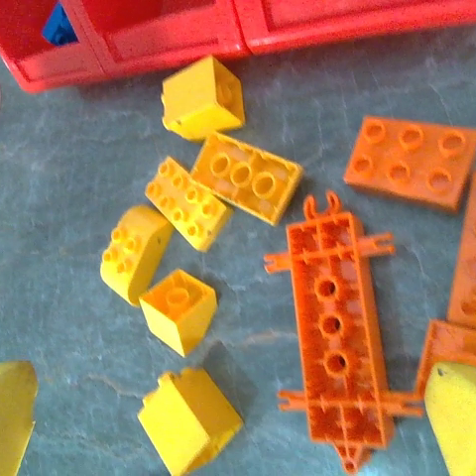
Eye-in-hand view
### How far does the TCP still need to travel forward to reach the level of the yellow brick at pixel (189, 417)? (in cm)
6.3

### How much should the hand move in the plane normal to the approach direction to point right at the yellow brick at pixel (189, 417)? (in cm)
left 2.1, down 9.2

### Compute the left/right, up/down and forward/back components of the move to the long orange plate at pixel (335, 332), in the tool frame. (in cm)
right 4.6, down 4.2, forward 6.7

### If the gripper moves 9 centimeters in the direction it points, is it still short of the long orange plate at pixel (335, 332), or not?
No

